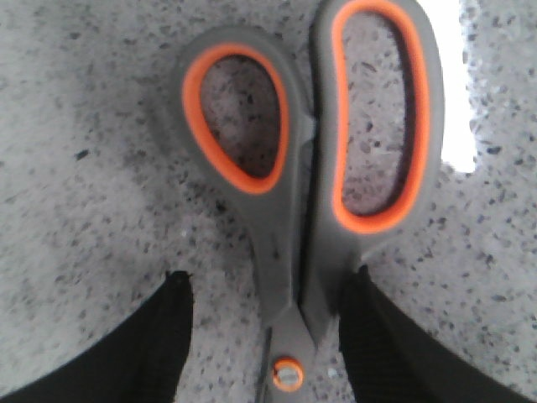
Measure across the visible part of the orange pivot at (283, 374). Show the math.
True size: about 1.1 cm
Opposite edges: (272, 374), (304, 374)
Size in pixels = 304 - 272 = 32 px
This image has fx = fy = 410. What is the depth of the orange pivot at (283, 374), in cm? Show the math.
Distance from the camera = focal length * true size / size in pixels = 410 * 1.1 / 32 = 14.1 cm
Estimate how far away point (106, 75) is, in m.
0.13
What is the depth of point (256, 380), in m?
0.15
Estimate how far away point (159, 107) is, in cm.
13.3
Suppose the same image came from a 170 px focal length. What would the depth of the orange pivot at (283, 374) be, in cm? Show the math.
Distance from the camera = focal length * true size / size in pixels = 170 * 1.1 / 32 = 5.8 cm
